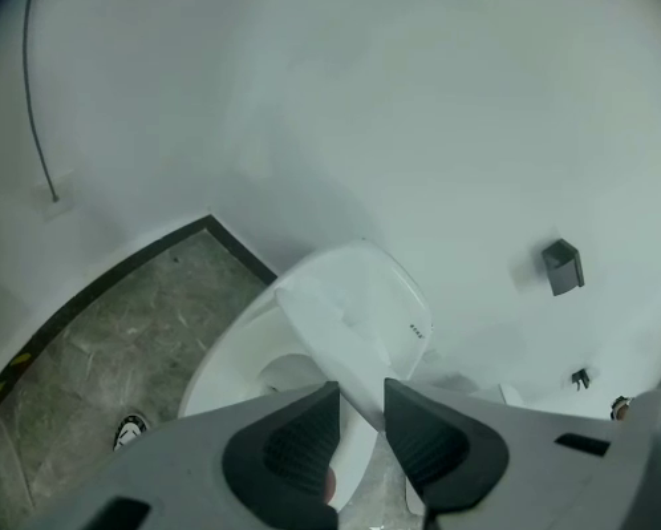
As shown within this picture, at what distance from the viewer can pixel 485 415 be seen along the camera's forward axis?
0.166ft

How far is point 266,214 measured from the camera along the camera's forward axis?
2.531 feet

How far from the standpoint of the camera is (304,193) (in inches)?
26.97

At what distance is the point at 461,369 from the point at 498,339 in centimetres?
29.1

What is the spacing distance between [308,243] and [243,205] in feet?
1.016

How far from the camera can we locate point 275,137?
0.617 metres

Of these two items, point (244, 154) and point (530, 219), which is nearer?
point (530, 219)

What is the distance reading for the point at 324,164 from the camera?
616 millimetres

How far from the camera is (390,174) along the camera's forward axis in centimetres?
57.0

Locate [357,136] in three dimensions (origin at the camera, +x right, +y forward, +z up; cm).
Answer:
(7.1, 54.5, 38.4)

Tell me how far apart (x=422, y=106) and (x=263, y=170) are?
1.801 ft

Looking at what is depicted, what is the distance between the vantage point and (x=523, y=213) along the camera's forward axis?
0.470 m

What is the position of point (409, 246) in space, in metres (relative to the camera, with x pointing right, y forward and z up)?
(0.271, 0.659, 0.067)

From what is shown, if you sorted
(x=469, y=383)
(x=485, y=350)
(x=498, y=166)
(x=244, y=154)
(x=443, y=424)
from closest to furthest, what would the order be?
(x=443, y=424), (x=498, y=166), (x=244, y=154), (x=485, y=350), (x=469, y=383)

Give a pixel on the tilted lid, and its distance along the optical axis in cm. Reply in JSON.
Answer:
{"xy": [352, 310], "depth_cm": 48.5}

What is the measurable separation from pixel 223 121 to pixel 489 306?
1137 millimetres

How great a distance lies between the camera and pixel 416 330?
454 mm

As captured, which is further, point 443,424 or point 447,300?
point 447,300
